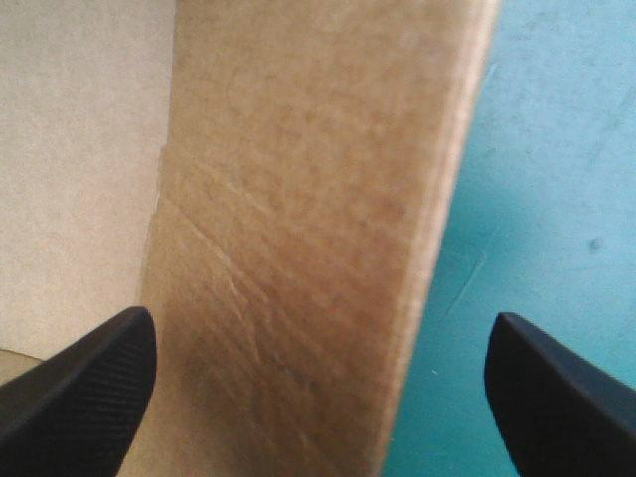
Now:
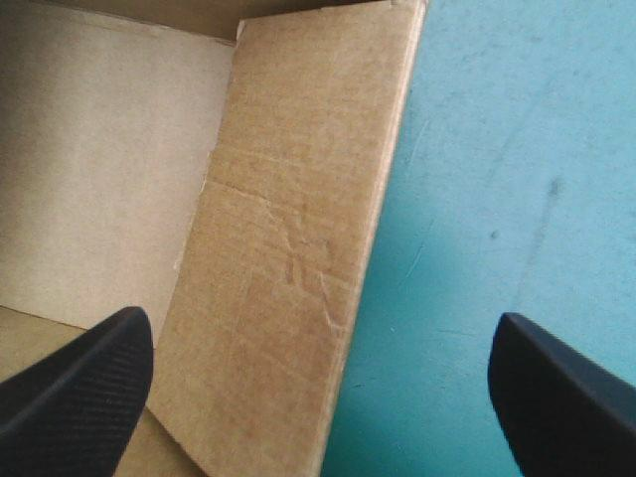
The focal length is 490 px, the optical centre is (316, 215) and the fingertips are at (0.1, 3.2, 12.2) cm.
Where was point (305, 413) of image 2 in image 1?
out of view
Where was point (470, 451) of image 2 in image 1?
out of view
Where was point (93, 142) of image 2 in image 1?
[1, 115]
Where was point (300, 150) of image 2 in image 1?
[267, 183]
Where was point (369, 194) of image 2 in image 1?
[387, 320]
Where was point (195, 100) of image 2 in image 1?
[128, 47]
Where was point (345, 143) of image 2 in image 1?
[339, 191]
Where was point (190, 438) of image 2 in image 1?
out of view
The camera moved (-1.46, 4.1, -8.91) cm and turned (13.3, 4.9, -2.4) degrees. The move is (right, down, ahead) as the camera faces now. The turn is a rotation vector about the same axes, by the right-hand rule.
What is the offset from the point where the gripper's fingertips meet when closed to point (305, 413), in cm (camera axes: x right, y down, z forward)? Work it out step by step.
In image 1: out of view, so can't triangulate
Estimated depth ≈ 15.4 cm
Right of the camera = (x - centre x) * depth / focal length = (305 - 316) * 15.4 / 490 = -0.3 cm
Down from the camera = (y - centre y) * depth / focal length = (413 - 215) * 15.4 / 490 = 6.2 cm
Offset = (right, down, depth) - fingertips = (-0.3, 6.2, 15.4) - (0.1, 3.2, 12.2) = (-0.4, 3.0, 3.2) cm
Would closing now pinch that exact spot? no
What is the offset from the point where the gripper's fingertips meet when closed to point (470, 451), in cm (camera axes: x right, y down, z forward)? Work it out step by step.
In image 1: out of view, so can't triangulate
Estimated depth ≈ 25.2 cm
Right of the camera ≈ 7.8 cm
Down from the camera ≈ 12.0 cm
Offset = (right, down, depth) - fingertips = (7.8, 12.0, 25.2) - (0.1, 3.2, 12.2) = (7.7, 8.8, 13.0) cm
Would closing now pinch that exact spot? no
